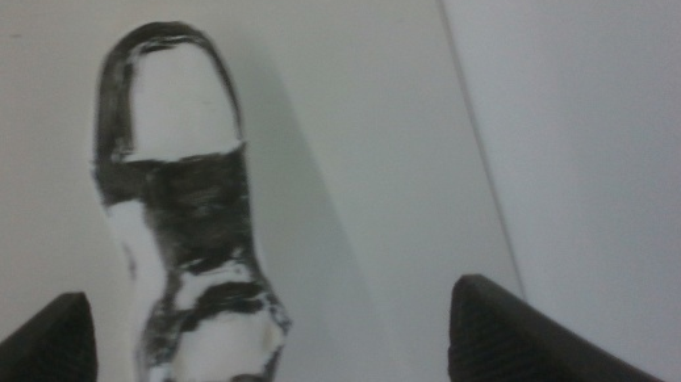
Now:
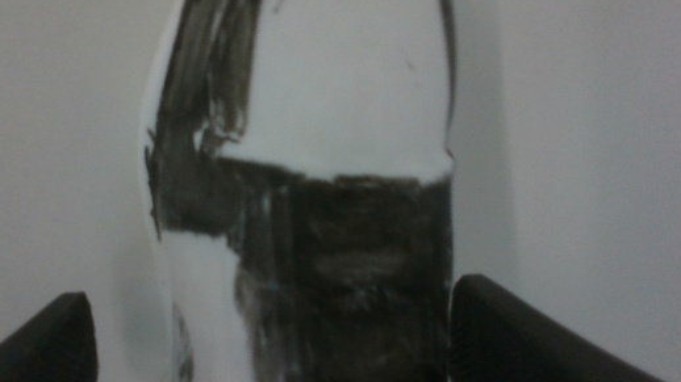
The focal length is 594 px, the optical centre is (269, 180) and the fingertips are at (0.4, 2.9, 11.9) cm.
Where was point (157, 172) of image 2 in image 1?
[100, 179]
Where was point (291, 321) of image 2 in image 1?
[171, 225]
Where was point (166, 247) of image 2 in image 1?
[112, 213]
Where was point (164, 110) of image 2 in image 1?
[97, 148]
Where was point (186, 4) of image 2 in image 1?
[98, 96]
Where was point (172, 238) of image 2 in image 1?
[113, 207]
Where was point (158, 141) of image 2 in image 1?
[97, 163]
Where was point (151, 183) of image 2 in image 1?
[98, 185]
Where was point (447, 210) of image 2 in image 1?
[241, 164]
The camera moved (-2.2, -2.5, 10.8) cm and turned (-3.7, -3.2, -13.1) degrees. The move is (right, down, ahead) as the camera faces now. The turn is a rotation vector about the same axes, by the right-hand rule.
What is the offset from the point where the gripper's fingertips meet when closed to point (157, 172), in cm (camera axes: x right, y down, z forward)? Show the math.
In image 1: (100, 179)
Lens distortion: small
Without the rotation = (100, 179) rotated by (3.7, 3.2, 13.1) degrees = (143, 107)
Parallax in y = 107 - 172 = -65 px
Pixels from centre = 107 - 180 = -73 px
Depth = (focal length * move down - pixels from centre * move ahead) / parallax = (594 * (-2.5) - (-73) * 10.8) / (-65) = (-1485 - (-788.4)) / (-65) = -696.6 / (-65) = 10.7 cm
Right of the camera = (x - centre x) * depth / focal length = (157 - 269) * 10.7 / 594 = -2.0 cm
Down from the camera = (y - centre y) * depth / focal length = (172 - 180) * 10.7 / 594 = -0.1 cm
Offset = (right, down, depth) - fingertips = (-2.0, -0.1, 10.7) - (0.4, 2.9, 11.9) = (-2.4, -3.0, -1.2) cm
Between the fingers? no
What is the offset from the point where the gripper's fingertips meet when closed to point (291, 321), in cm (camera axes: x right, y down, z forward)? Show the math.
In image 1: (171, 225)
Lens distortion: small
Without the rotation = (171, 225) rotated by (3.7, 3.2, 13.1) degrees = (201, 167)
Parallax in y = 167 - 321 = -154 px
Pixels from centre = 167 - 180 = -13 px
Depth = (focal length * move down - pixels from centre * move ahead) / parallax = (594 * (-2.5) - (-13) * 10.8) / (-154) = (-1485 - (-140.4)) / (-154) = -1344.6 / (-154) = 8.7 cm
Right of the camera = (x - centre x) * depth / focal length = (291 - 269) * 8.7 / 594 = 0.3 cm
Down from the camera = (y - centre y) * depth / focal length = (321 - 180) * 8.7 / 594 = 2.1 cm
Offset = (right, down, depth) - fingertips = (0.3, 2.1, 8.7) - (0.4, 2.9, 11.9) = (-0.1, -0.8, -3.2) cm
Between the fingers? no
